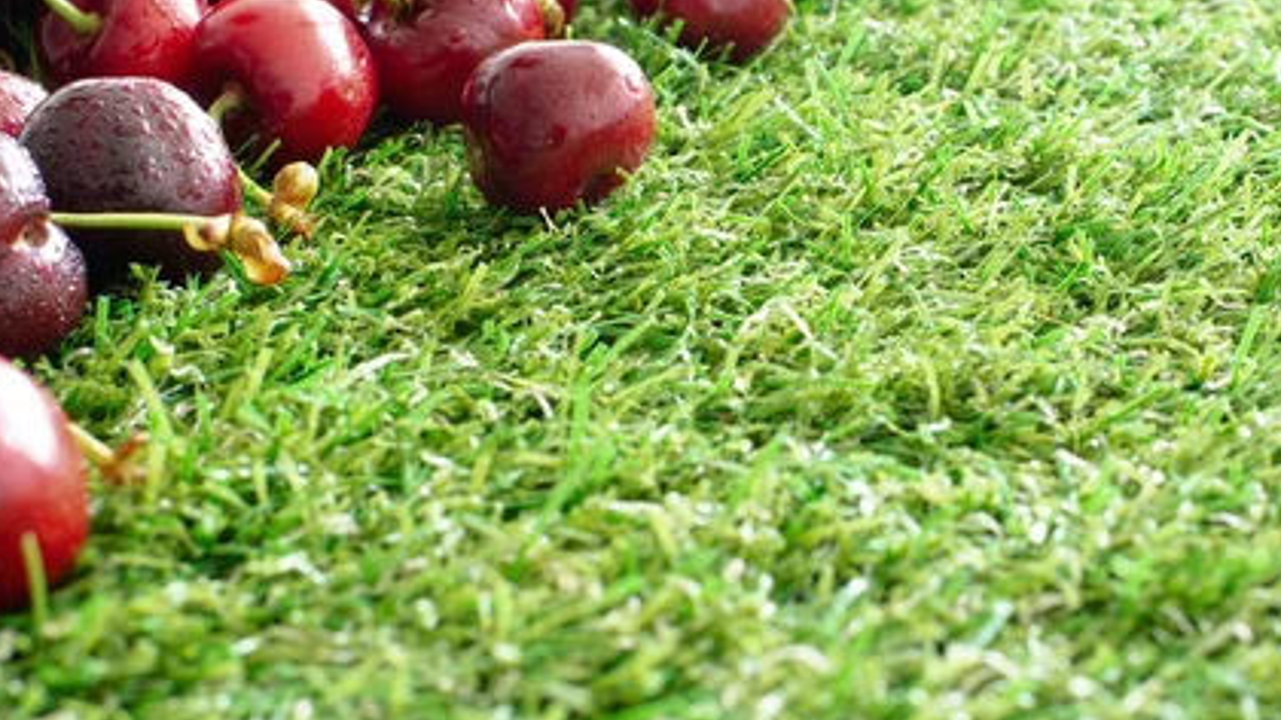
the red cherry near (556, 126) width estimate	1 inch.
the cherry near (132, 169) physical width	1 inch.
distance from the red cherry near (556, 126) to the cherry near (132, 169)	2 inches.
